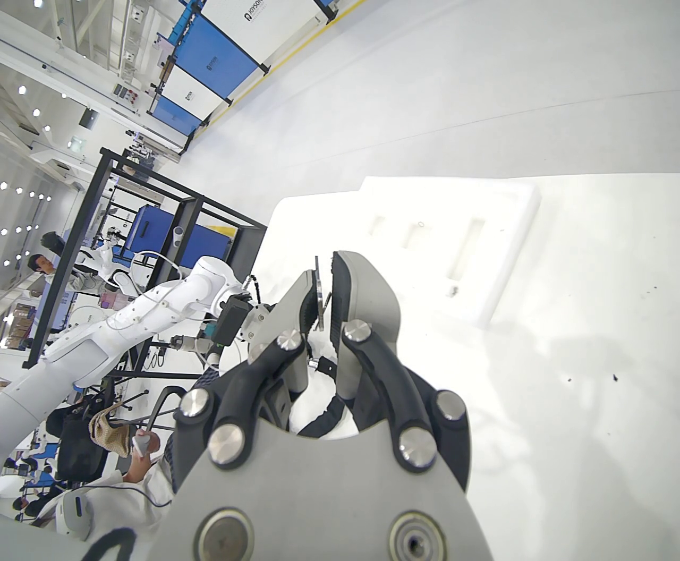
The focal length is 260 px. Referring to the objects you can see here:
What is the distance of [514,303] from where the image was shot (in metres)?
0.33

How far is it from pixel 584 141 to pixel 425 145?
641mm

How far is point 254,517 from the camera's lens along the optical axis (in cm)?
4.6

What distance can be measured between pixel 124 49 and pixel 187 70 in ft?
4.04

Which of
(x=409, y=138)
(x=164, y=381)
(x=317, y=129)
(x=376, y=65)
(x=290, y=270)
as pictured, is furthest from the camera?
(x=164, y=381)

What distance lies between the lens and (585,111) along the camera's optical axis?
79.8 centimetres

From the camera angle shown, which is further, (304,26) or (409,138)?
(304,26)

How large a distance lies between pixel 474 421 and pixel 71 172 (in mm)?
7349

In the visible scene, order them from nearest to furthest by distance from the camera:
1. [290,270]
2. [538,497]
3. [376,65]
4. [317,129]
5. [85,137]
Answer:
[538,497] → [290,270] → [376,65] → [317,129] → [85,137]

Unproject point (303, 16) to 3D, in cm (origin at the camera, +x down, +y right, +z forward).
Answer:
(-286.4, -29.3, 266.2)

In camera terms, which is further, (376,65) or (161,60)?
(161,60)

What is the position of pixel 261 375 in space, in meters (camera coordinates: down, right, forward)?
(0.030, -0.020, 0.072)

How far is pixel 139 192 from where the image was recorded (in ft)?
15.20

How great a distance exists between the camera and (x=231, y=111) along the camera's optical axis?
4.10m

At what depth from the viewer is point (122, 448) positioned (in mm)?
1587

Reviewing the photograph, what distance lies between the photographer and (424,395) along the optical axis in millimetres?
73

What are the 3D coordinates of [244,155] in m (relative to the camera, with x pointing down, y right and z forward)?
(-1.380, -1.028, 3.009)

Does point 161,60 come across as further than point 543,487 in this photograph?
Yes

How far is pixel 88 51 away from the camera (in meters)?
3.83

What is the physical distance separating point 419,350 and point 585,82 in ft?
4.08

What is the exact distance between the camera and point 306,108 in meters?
2.27

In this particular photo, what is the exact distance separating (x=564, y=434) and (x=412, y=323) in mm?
227

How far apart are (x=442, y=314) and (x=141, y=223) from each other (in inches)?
88.70
